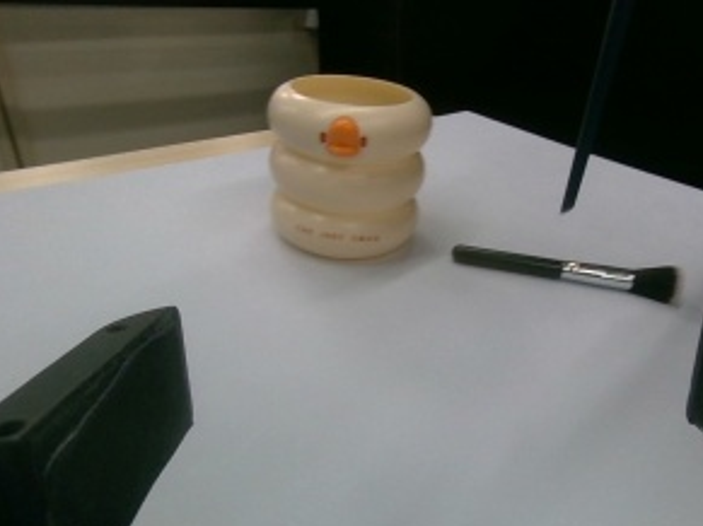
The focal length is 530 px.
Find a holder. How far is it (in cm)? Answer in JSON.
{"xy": [351, 165], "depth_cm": 30.7}
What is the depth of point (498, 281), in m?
0.344
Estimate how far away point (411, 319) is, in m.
0.299
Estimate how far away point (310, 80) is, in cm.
34.9
